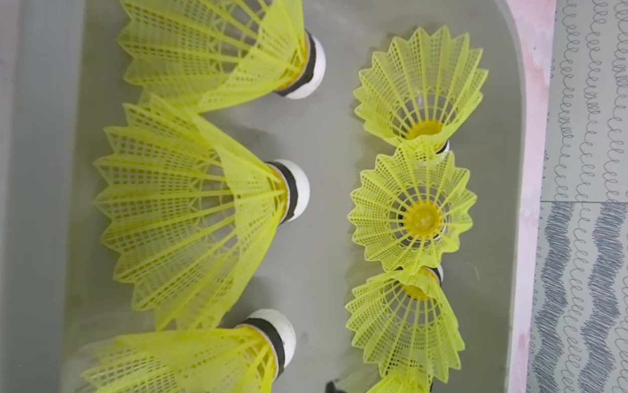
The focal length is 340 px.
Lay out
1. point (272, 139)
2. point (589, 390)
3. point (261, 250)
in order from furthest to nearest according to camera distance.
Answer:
1. point (589, 390)
2. point (272, 139)
3. point (261, 250)

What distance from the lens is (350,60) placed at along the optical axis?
19.9 centimetres

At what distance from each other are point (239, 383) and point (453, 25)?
0.646 ft

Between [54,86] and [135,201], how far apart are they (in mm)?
67

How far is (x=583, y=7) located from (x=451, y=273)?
1.769 ft

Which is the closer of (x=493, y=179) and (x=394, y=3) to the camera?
(x=394, y=3)

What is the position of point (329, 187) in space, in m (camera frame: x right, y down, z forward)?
(0.007, -0.004, 0.190)

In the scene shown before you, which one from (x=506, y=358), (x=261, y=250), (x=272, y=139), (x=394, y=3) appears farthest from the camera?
(x=506, y=358)

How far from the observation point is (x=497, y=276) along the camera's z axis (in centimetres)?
23.5

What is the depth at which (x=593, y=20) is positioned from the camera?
57.3 centimetres

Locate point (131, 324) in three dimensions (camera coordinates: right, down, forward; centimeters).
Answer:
(-6.6, 4.3, 11.3)

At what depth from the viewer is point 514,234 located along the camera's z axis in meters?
0.232

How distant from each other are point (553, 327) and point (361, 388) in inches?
19.67

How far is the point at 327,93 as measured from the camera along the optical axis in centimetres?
18.7

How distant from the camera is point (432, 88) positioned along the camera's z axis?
0.207 meters

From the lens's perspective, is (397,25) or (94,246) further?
(397,25)

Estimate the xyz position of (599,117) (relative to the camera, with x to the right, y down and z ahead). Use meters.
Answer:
(0.402, -0.103, 0.560)

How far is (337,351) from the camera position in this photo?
0.658 feet

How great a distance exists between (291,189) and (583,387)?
634 mm

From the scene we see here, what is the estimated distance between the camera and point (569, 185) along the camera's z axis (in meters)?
0.577

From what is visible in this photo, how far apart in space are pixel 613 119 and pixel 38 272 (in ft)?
2.249

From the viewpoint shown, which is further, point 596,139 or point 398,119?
point 596,139

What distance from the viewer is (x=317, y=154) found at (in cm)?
18.3
